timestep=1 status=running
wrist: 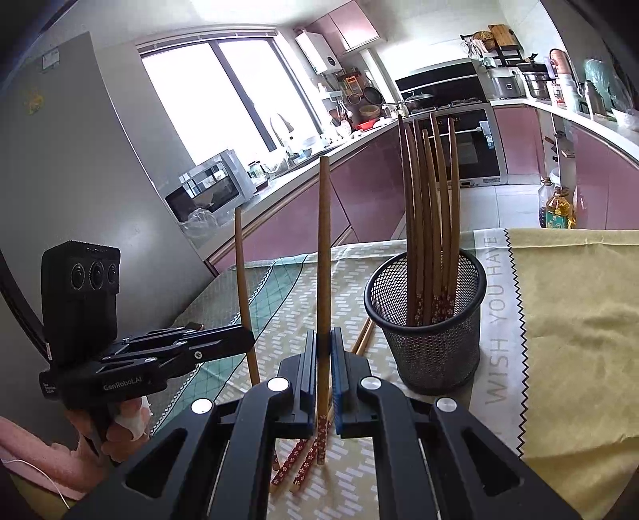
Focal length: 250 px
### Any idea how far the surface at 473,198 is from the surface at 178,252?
2152 mm

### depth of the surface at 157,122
943 mm

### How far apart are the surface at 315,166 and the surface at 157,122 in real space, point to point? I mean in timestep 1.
967 mm

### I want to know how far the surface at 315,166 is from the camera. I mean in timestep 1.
1063 mm

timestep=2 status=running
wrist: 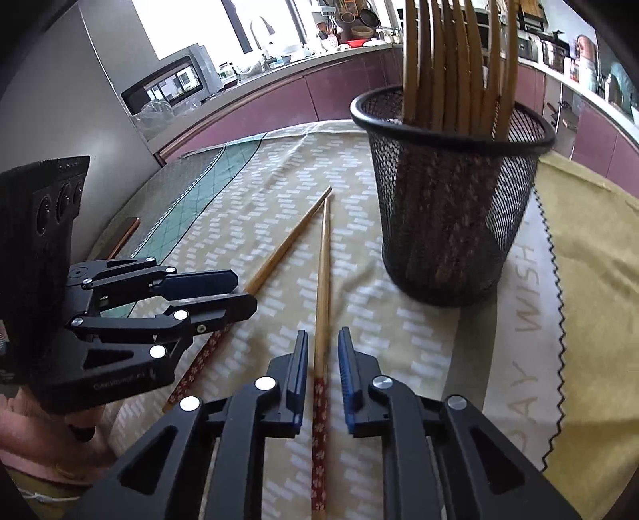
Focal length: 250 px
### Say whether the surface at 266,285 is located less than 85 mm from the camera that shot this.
no

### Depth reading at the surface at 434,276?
112 mm

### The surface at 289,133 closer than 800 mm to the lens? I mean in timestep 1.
no

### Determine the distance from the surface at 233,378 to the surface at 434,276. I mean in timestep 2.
127 mm

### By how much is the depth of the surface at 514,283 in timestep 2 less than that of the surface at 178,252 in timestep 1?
447 mm

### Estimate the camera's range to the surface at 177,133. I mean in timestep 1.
1052 mm

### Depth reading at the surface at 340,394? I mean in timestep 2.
114 mm

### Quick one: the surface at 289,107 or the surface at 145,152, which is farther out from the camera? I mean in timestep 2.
the surface at 289,107

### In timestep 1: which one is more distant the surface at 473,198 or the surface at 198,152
the surface at 473,198

